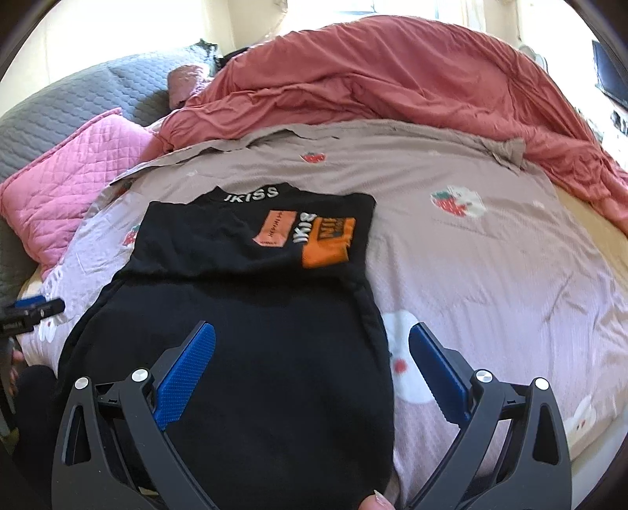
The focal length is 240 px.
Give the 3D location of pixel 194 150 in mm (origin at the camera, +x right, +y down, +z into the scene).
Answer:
(-335, -308, 579)

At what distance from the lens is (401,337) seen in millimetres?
203

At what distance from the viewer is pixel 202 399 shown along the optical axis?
0.564 feet

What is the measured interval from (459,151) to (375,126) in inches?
8.77

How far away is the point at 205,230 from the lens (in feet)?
1.059

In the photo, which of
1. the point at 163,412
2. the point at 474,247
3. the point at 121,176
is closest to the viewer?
the point at 163,412

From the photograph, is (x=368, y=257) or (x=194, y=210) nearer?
(x=368, y=257)

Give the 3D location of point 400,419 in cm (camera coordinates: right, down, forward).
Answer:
(7.0, 12.9, 15.1)

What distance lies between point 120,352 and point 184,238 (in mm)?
183

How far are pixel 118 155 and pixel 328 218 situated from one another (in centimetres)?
81.6

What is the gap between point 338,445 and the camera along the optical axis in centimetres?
14.4

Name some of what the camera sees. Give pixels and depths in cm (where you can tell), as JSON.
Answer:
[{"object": "rumpled red duvet", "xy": [393, 79], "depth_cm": 52.6}, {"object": "grey quilted headboard", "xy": [79, 102]}, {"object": "mauve sheet", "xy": [491, 255], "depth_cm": 25.2}, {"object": "black shirt", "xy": [251, 326], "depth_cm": 22.5}]

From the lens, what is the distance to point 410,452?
0.429ft

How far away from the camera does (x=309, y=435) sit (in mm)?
152

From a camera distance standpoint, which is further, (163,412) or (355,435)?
(355,435)

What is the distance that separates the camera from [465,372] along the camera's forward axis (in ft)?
0.220

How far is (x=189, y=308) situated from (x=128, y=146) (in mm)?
790

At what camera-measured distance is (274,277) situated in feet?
0.843
